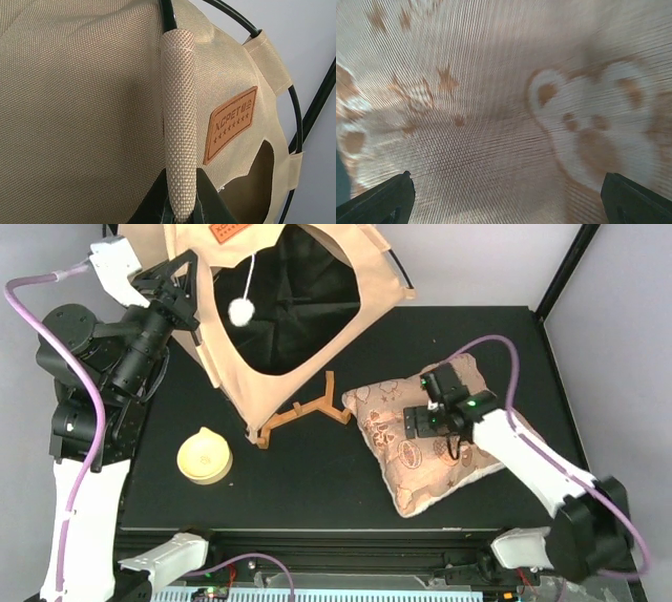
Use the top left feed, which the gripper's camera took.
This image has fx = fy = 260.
the woven tan sleeve located at (180, 116) z distance from camera (inches):
3
the woven tan sleeve located at (180, 116) longest visible dimension (inches):
2
